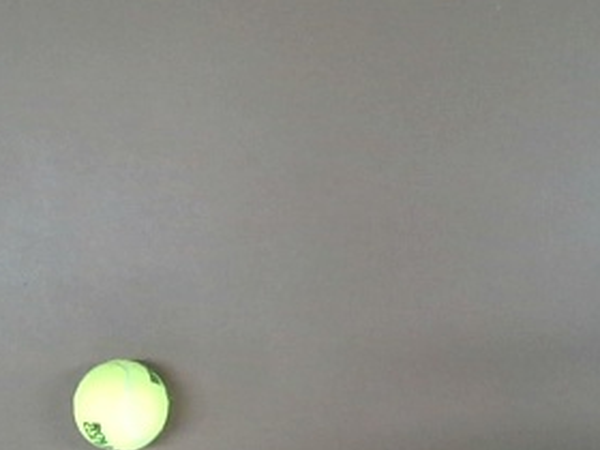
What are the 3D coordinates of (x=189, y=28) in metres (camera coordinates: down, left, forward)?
(-0.143, 0.083, 0.640)

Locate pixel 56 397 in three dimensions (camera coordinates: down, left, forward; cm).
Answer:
(13.1, 18.6, 61.6)

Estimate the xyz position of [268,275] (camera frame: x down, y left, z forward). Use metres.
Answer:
(0.039, 0.024, 0.630)

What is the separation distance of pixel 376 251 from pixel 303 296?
6.5cm

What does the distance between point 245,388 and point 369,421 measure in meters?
0.098

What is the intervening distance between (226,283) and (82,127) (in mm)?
158

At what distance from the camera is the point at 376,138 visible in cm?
64.0

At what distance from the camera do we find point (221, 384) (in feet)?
2.041

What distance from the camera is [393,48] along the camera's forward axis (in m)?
0.646

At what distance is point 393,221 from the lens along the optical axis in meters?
0.636

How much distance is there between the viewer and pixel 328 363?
2.057 ft

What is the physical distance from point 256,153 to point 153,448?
0.779 ft

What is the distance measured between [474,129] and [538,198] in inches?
2.79

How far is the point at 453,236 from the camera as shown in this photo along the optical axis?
638 millimetres

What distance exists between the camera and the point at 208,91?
637 mm

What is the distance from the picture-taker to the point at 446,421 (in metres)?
0.628

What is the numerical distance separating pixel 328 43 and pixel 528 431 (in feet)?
1.084

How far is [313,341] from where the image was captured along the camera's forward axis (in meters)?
0.628
